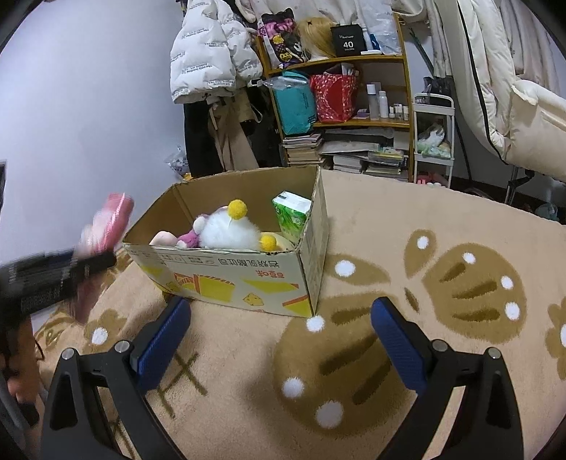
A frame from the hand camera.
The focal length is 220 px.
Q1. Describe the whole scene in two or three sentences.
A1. An open cardboard box holding soft toys and a green and white packet sits on a beige surface with a brown flower pattern. Dark gripper fingers reach in from the bottom, and a blurred dark robotic gripper at the left holds something pink. Behind them are shelves with bags, bottles and stacks of papers or books, with a white puffer jacket hanging nearby.

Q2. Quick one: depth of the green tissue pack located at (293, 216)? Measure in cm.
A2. 26.3

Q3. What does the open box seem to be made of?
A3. It seems to be made of cardboard.

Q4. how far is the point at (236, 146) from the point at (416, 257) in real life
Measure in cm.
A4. 112.7

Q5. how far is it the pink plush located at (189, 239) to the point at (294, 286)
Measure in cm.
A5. 14.9

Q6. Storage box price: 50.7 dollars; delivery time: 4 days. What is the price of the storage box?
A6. 50.7 dollars

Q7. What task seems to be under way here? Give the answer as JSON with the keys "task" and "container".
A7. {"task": "moving a pink item into or out of a box", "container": "open cardboard box"}

